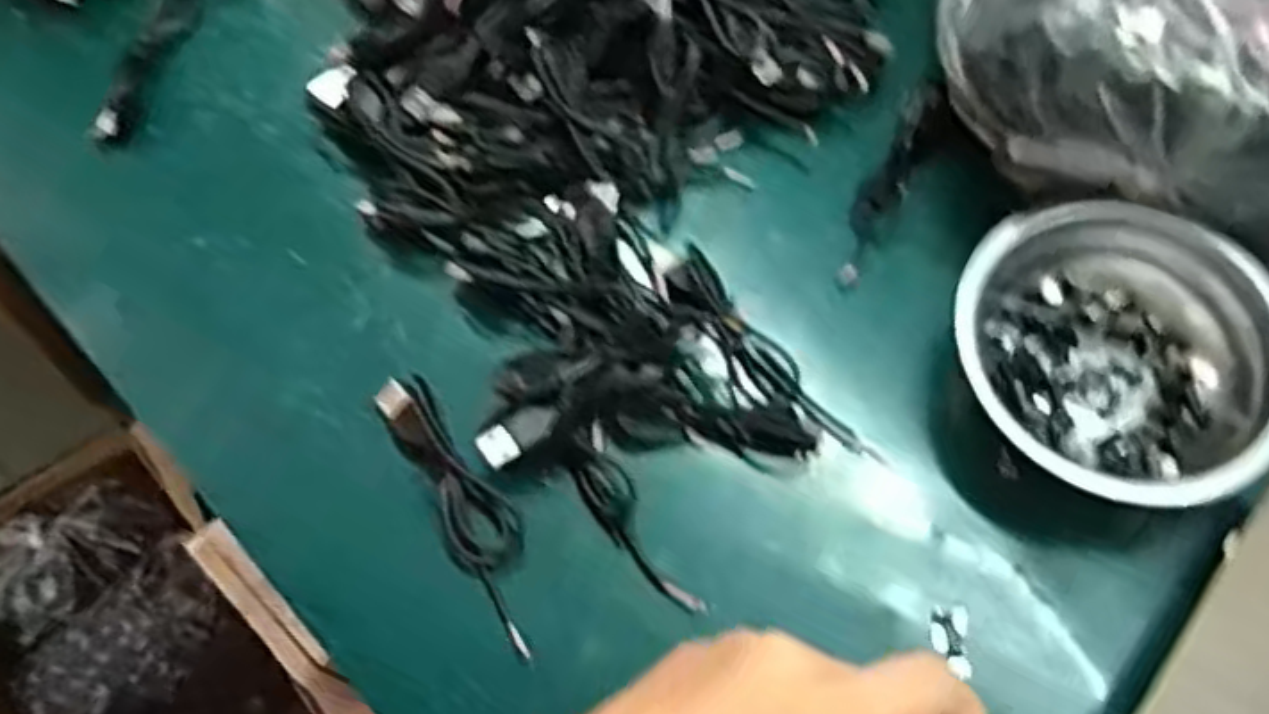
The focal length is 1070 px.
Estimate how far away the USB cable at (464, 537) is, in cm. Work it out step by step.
Edges: (390, 379), (532, 658)
Real size ≈ 12.3 cm
Apparent size = √((532 - 390)² + (658 - 379)²) = 313 px
Distance = focal length × real size / apparent size = 1070 × 12.3 / 313 = 42.0 cm
